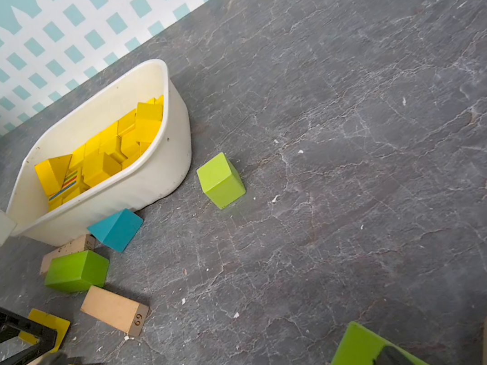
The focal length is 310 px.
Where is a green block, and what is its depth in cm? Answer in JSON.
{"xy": [217, 173], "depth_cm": 27.2}
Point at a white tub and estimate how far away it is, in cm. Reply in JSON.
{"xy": [156, 173], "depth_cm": 29.8}
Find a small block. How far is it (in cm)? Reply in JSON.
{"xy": [111, 307], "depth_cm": 28.3}
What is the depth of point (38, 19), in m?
0.60
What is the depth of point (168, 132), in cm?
29.6
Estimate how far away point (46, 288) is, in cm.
37.5
